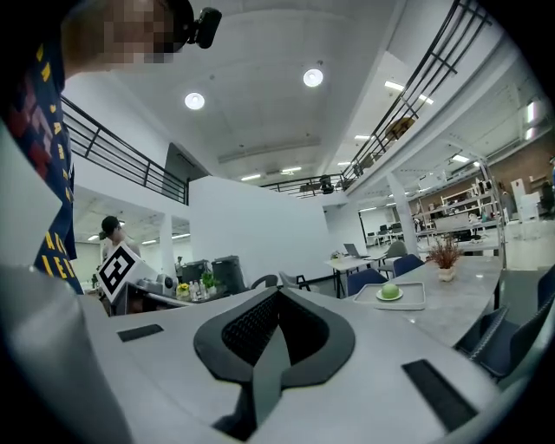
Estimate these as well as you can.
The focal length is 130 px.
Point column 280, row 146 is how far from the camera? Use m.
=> The camera is 5.5 m from point column 280, row 146.
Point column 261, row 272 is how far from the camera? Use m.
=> The camera is 3.2 m from point column 261, row 272.
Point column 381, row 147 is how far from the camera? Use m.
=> The camera is 2.7 m from point column 381, row 147.
